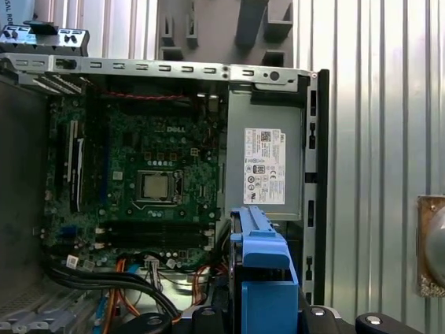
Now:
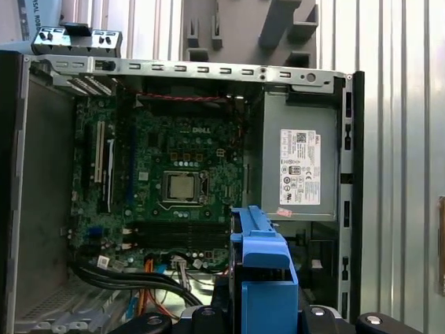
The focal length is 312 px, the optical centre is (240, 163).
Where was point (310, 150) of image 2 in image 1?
[275, 148]
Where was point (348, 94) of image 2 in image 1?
[313, 92]
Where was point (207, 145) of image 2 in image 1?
[182, 144]
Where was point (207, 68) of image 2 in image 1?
[169, 67]
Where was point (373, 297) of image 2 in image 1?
[350, 297]
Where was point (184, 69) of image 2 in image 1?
[145, 68]
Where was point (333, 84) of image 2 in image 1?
[297, 82]
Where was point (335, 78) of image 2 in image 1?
[299, 76]
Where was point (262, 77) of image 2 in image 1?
[225, 75]
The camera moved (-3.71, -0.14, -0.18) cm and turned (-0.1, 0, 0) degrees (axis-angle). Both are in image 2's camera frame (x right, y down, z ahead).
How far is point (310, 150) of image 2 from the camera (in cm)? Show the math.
In image 1: (275, 148)
Lens distortion: small
With the camera's turn undone = (275, 148) rotated by (0.1, 0, 0) degrees = (275, 147)
Parallax in x = 275 - 310 = -35 px
Pixels from centre = 275 - 240 = 35 px
Depth = (focal length · move right - pixels from centre · move ahead) / parallax = (312 · (-3.71) - 35 · (-0.18)) / (-35) = (-1157.52 - (-6.3)) / (-35) = -1151.22 / (-35) = 32.9 cm
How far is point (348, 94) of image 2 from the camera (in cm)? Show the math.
In image 1: (313, 92)
Lens distortion: small
With the camera's turn undone = (313, 92) rotated by (0.1, 0, 0) degrees = (313, 91)
Parallax in x = 313 - 348 = -35 px
Pixels from centre = 313 - 240 = 73 px
Depth = (focal length · move right - pixels from centre · move ahead) / parallax = (312 · (-3.71) - 73 · (-0.18)) / (-35) = (-1157.52 - (-13.14)) / (-35) = -1144.38 / (-35) = 32.7 cm
